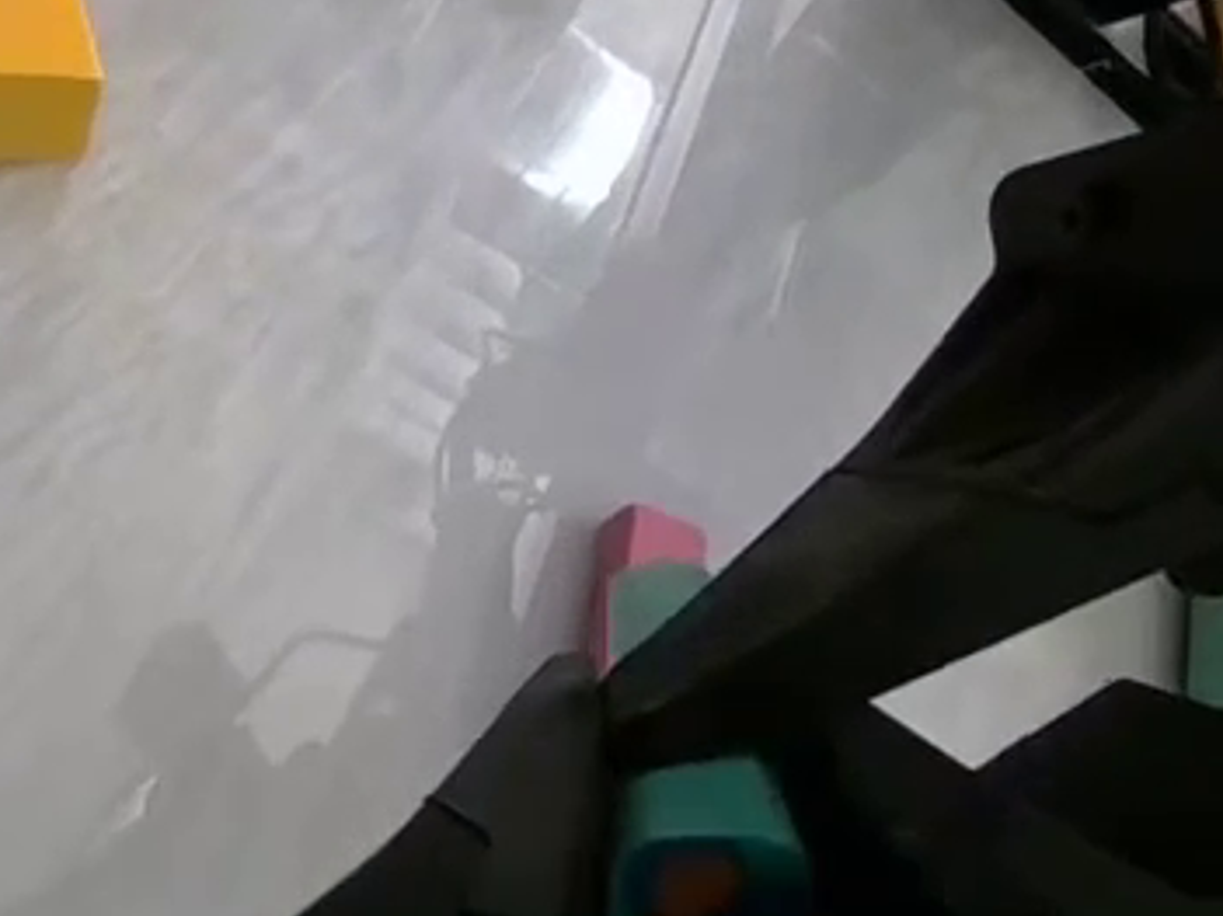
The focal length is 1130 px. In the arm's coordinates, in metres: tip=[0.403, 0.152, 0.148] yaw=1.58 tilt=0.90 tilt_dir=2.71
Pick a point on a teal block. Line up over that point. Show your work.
Teal block: at (698, 900)
Spot straight below the gripper: (665, 725)
Gap right in the image ~ -0.014 m (measured parallel to the ground, though from here the point appears right of the landing spot)
Gap up in the image ~ -0.019 m
Image right, in the arm's axes = (cos(yaw), sin(yaw)) = (cos(1.58), sin(1.58)) = (-0.009, 1.000)
Image up, in the arm's axes = (-sin(yaw), cos(yaw)) = (-1.000, -0.009)
Move = gap right * image right + gap up * image up = -0.014 * (-0.009, 1.000) + (-0.019) * (-1.000, -0.009) = (0.019, -0.014) m
Goal = tip + move = (0.403, 0.152) + (0.019, -0.014) = (0.422, 0.138) m
Distance to move = sqrt(0.019**2 + (-0.014)**2) = 0.024 m
Lined up to begin with (within 0.02 m)? 0.024 >= 0.02, so no
